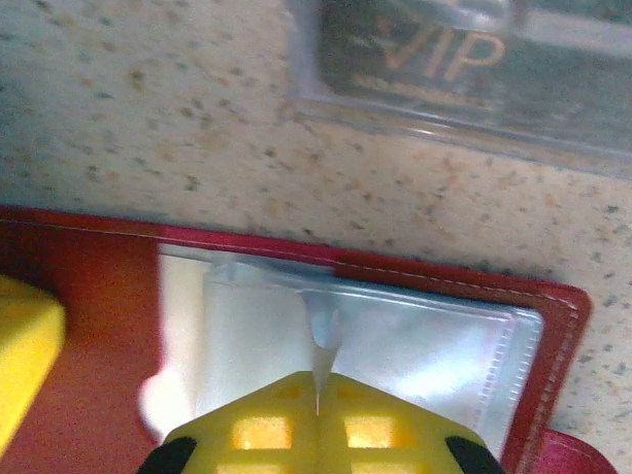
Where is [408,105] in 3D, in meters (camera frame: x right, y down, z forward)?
(0.020, -0.028, 0.086)

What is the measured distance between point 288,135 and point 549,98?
0.056 m

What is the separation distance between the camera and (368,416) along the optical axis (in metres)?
0.070

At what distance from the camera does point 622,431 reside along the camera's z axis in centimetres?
11.0

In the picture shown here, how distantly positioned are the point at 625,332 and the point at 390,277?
0.061 m

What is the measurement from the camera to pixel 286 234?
0.097m

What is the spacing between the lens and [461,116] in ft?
0.284

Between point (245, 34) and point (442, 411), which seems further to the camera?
point (442, 411)

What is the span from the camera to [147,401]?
0.114 meters

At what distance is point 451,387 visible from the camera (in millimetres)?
103

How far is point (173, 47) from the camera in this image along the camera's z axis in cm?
8.5

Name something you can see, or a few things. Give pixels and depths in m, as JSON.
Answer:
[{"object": "card holder", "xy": [86, 333], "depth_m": 0.107}, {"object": "dark credit card", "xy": [445, 54], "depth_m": 0.083}]

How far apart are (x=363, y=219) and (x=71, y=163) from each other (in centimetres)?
7.0

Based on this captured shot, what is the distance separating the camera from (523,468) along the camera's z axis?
0.112 m

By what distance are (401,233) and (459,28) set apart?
0.044 meters

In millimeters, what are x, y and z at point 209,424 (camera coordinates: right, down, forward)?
(-18, 31, 67)
